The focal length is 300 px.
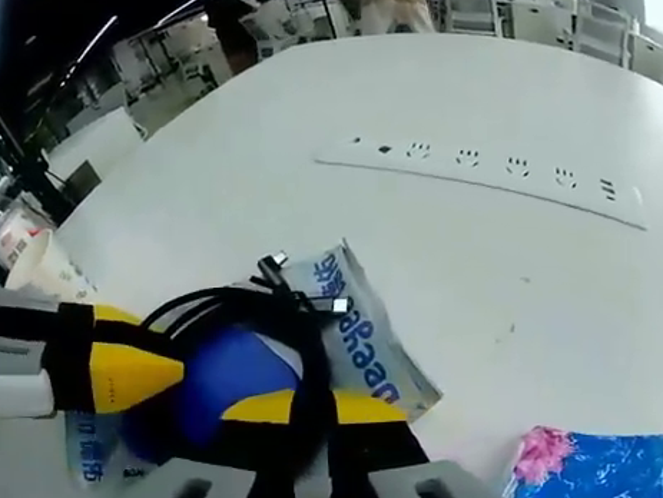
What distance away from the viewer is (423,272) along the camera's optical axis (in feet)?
0.528

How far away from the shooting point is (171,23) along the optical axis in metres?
3.079

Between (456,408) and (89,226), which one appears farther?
(89,226)

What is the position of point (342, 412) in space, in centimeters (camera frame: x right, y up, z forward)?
(0.4, -5.1, 8.4)

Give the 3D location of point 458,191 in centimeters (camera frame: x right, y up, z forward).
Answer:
(8.9, 4.0, 19.5)

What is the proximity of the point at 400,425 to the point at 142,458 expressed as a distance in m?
0.137

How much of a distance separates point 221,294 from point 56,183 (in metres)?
1.867

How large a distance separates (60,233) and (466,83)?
66.0cm

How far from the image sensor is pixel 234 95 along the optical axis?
521 millimetres

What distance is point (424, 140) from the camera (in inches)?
9.67

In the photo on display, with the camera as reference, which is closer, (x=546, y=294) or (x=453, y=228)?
(x=546, y=294)

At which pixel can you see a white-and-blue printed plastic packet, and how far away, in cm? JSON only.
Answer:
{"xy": [365, 328], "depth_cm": 12.4}

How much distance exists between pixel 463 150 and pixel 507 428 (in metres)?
0.205

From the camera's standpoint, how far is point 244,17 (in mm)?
2028

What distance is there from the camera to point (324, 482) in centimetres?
10.0

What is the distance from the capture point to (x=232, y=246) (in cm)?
21.3

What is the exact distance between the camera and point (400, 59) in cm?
43.9

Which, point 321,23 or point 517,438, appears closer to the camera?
point 517,438
